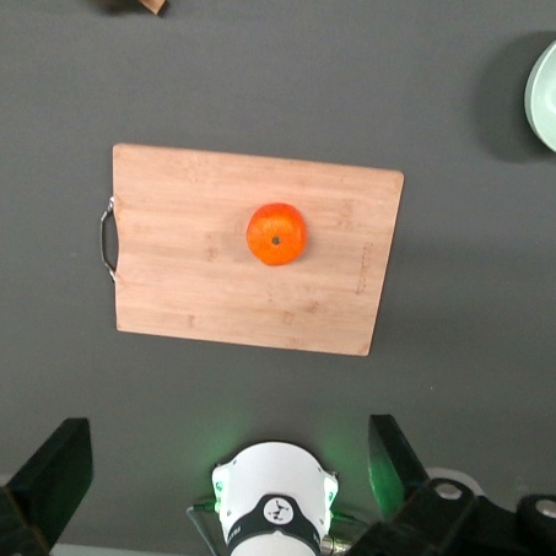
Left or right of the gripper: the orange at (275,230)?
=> Right, I think.
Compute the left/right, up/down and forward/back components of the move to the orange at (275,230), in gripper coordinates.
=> Go 2.5 centimetres right, 7.1 centimetres up and 34.5 centimetres forward.
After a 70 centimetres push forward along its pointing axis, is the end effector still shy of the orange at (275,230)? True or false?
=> false
